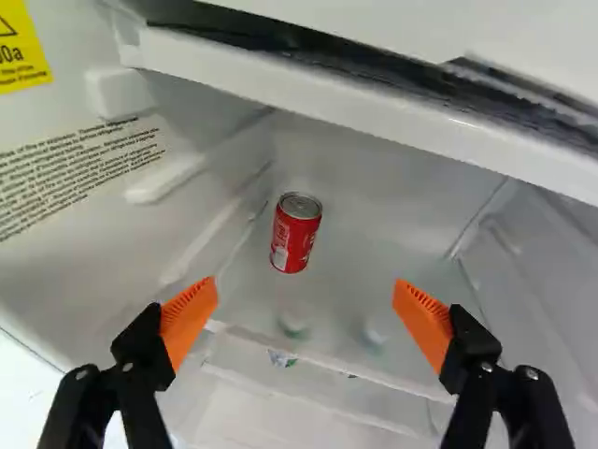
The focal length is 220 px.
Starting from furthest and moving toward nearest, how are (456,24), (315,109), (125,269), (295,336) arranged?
1. (295,336)
2. (125,269)
3. (315,109)
4. (456,24)

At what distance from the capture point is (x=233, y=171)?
0.256m

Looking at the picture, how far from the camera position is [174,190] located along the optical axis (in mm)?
168

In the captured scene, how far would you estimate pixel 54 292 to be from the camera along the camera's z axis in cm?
10.5

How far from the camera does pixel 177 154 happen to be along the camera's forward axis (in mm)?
160

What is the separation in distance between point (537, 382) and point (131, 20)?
0.240 meters

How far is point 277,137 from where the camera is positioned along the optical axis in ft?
1.198

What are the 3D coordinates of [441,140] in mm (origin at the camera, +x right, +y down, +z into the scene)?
(56, -39, 93)

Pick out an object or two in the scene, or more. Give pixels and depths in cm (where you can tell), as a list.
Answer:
- white ledge (374,107): 8.9 cm
- clear shelf (346,291)
- red can (296,235): 27.0 cm

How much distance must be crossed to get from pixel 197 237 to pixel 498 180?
42.5 centimetres

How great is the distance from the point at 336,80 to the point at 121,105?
0.345 ft

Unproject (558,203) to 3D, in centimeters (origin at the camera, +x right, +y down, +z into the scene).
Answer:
(31.0, -3.8, 26.7)

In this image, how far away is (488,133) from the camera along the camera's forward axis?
0.087m

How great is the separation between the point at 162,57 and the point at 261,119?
0.198 metres

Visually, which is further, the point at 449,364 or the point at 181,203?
the point at 181,203

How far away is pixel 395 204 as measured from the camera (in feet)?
1.295

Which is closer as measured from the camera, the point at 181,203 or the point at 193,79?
the point at 193,79

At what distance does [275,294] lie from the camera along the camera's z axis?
323 mm
